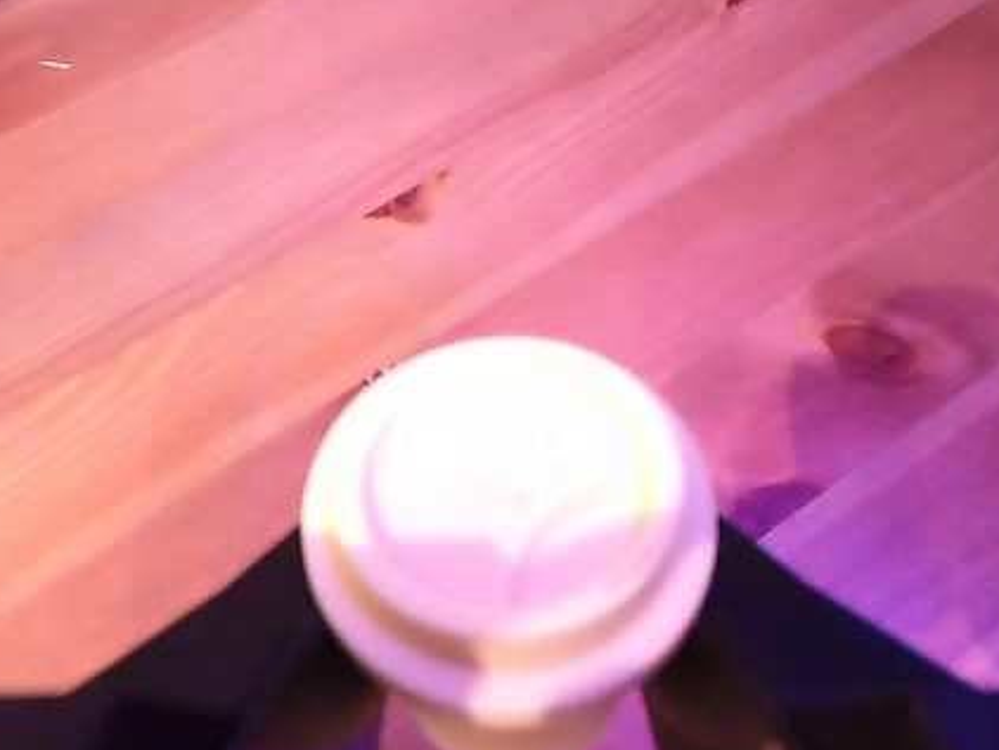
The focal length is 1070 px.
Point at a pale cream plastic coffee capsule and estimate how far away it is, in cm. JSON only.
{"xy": [507, 538], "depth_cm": 8.2}
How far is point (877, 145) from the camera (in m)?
0.323
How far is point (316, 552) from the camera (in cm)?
8.6
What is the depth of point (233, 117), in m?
0.342
